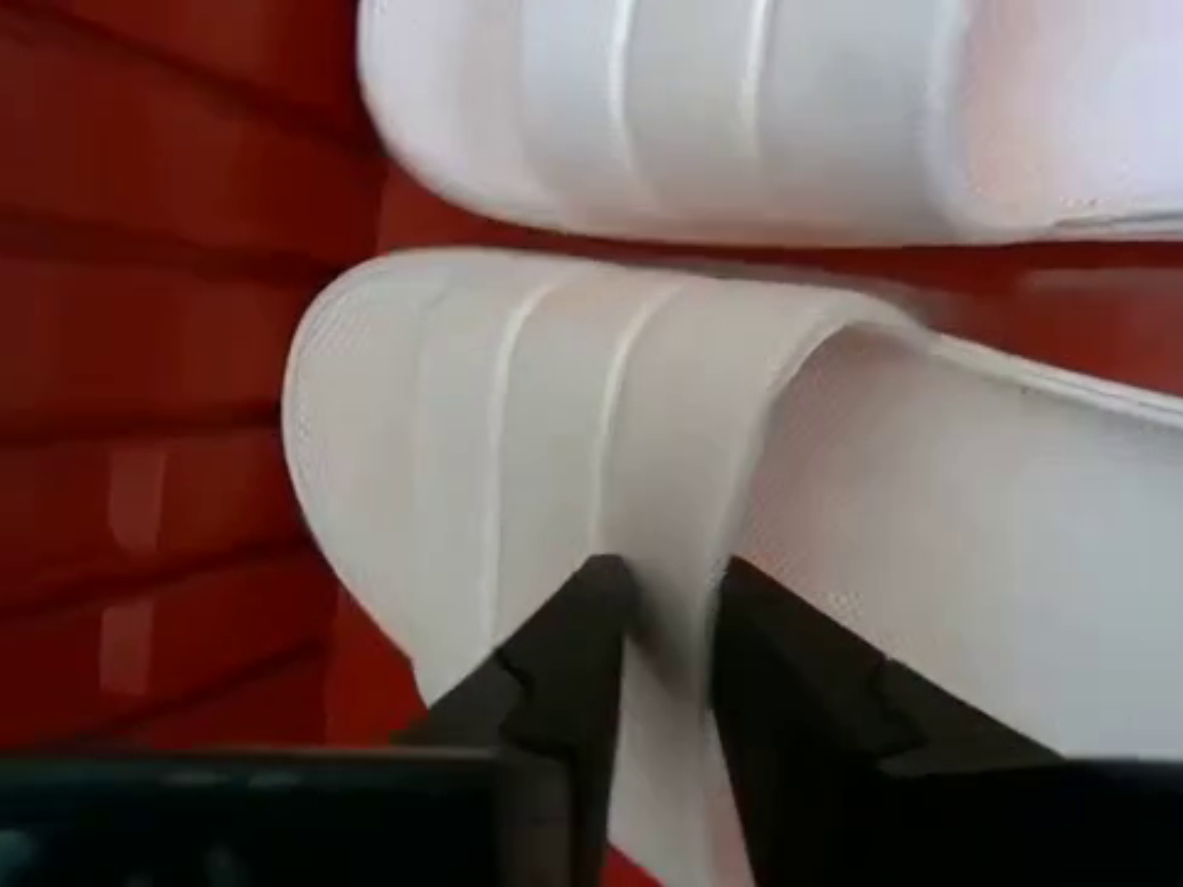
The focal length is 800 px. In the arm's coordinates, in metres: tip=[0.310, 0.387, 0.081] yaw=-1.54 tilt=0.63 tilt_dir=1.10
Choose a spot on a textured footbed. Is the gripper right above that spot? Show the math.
Textured footbed: at (1083, 538)
Where the gripper would land: (667, 589)
Gap right in the image ≈ 0.048 m
Gap up in the image ≈ 0.005 m
Image right, in the arm's axes = (cos(yaw), sin(yaw)) = (cos(-1.54), sin(-1.54)) = (0.031, -1.000)
Image up, in the arm's axes = (-sin(yaw), cos(yaw)) = (1.000, 0.031)
Move = gap right × image right + gap up × image up = 0.048 × (0.031, -1.000) + 0.005 × (1.000, 0.031) = (0.006, -0.048) m
New position = tip + move = (0.310, 0.387) + (0.006, -0.048) = (0.316, 0.339) m
Length of the move = √(0.006² + (-0.048)²) = 0.048 m
Lined up (within 0.02 m)? 0.048 ≥ 0.02, so no
